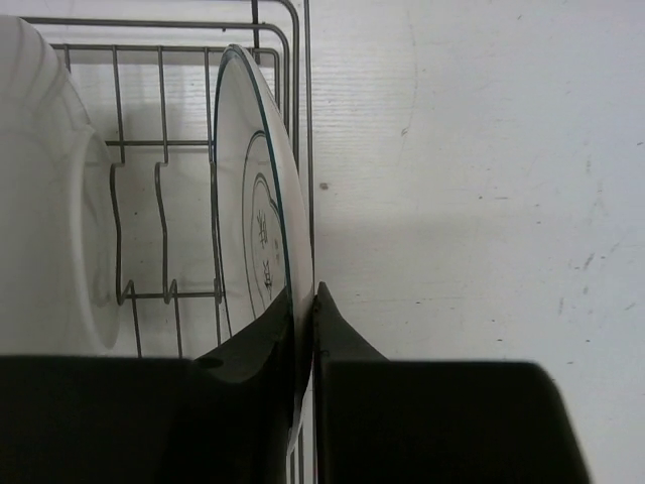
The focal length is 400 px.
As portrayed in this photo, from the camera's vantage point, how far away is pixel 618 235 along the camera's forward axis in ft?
1.083

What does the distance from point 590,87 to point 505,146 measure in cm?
8.0

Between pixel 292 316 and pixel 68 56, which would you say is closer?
pixel 292 316

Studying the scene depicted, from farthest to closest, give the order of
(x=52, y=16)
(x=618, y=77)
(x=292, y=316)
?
(x=618, y=77) > (x=52, y=16) > (x=292, y=316)

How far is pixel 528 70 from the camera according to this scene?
30.0 cm

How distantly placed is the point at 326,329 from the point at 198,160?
0.235 m

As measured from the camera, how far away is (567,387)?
355mm

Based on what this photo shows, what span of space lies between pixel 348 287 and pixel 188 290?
0.127 m

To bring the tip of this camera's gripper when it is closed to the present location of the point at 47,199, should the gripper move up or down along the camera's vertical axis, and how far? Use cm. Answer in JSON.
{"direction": "up", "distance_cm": 3.4}

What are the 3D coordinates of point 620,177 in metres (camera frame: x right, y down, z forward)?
(0.245, -0.058, 0.321)

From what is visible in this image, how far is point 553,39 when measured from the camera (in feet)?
0.976

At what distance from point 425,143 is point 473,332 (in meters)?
0.163

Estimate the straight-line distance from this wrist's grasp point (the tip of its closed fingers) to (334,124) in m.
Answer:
0.185

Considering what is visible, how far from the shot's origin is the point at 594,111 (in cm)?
31.0

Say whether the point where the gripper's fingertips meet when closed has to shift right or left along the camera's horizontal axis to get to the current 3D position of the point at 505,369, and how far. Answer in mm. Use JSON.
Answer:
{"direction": "right", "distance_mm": 22}

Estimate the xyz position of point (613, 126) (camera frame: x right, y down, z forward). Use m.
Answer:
(0.233, -0.098, 0.313)

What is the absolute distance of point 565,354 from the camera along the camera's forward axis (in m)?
0.347

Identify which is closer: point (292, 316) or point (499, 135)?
point (292, 316)

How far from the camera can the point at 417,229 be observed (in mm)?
317

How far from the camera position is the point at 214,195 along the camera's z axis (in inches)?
11.73

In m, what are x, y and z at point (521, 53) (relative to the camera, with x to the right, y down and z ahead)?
(0.152, -0.148, 0.298)

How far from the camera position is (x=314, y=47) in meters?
0.286

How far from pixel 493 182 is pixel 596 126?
0.307ft

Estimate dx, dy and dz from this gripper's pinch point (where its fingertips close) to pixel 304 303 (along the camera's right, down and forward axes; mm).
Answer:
(1, 0, -29)

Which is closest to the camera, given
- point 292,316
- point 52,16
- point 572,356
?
point 292,316

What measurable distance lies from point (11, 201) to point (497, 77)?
0.314 m
